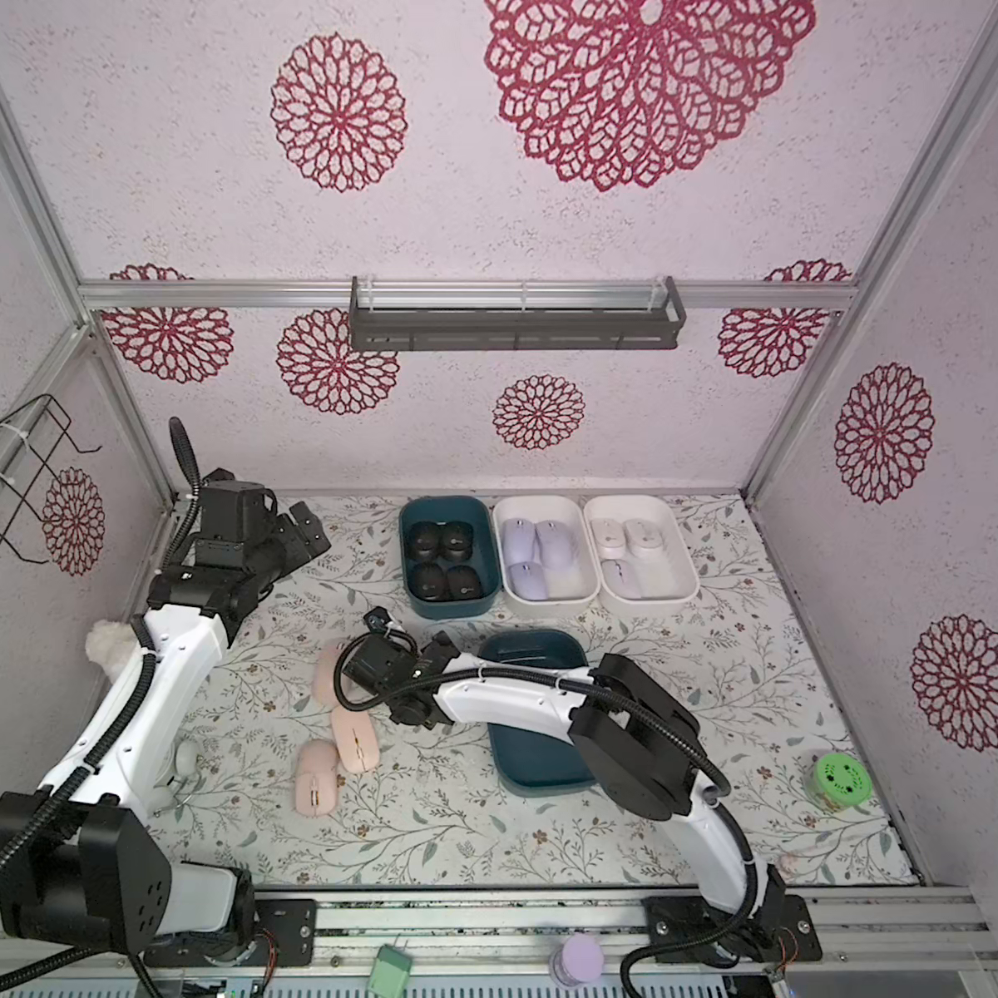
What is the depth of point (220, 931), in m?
0.631
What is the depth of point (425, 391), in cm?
111.0
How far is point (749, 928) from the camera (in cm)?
64.2
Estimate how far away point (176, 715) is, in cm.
50.2
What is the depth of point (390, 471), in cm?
124.9
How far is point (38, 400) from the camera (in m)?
0.838
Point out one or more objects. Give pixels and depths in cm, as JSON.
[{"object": "black mouse", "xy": [420, 538], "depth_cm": 113.0}, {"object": "large purple mouse bottom", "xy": [558, 541], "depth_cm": 112.1}, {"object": "green round toy", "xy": [839, 780], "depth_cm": 83.0}, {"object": "green connector block", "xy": [392, 966], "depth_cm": 71.1}, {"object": "purple round cap", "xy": [576, 960], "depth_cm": 65.8}]
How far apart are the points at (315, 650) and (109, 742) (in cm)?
57.0
